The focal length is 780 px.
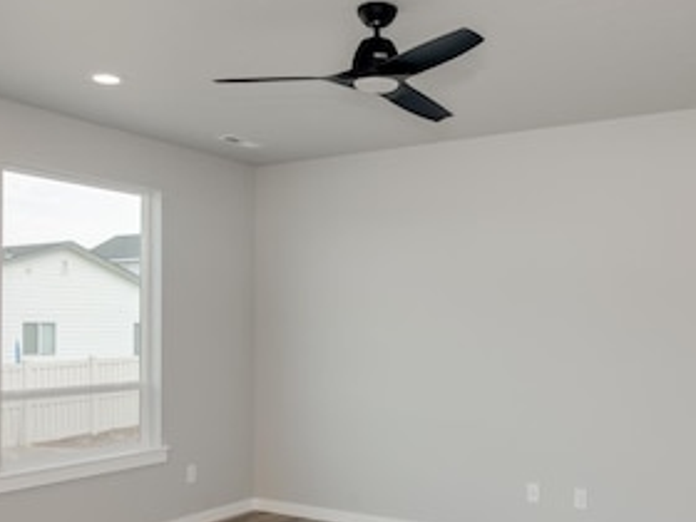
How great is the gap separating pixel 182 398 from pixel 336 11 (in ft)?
10.8

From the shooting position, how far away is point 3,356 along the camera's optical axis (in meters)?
4.52

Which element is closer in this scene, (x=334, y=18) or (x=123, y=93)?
(x=334, y=18)

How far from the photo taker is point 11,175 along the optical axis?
462 centimetres

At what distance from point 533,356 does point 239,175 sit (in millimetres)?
2661

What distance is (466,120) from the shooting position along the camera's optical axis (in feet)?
15.7

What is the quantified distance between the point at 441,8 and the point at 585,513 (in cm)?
318

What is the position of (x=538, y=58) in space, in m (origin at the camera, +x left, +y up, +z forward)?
(-0.90, 0.94, 3.68)

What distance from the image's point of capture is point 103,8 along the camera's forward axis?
321 centimetres

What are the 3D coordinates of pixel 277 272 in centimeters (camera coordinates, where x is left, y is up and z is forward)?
(54, -10, 610)

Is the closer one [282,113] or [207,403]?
[282,113]

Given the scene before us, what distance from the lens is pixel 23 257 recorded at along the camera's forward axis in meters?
4.67

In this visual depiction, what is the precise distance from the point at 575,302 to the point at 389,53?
2452 millimetres

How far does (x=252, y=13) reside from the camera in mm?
3198

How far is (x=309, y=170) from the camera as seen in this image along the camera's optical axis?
6.00m

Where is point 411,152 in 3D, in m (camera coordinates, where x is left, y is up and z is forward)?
(-0.45, 0.75, 5.52)

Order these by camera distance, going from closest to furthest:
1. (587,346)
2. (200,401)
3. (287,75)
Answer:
1. (287,75)
2. (587,346)
3. (200,401)

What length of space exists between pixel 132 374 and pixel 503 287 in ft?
8.42

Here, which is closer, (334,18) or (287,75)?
(334,18)

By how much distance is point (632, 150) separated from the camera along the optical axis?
467cm

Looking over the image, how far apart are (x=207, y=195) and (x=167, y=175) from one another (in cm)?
41

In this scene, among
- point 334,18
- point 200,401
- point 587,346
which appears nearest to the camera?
point 334,18

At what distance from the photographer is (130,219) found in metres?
5.42
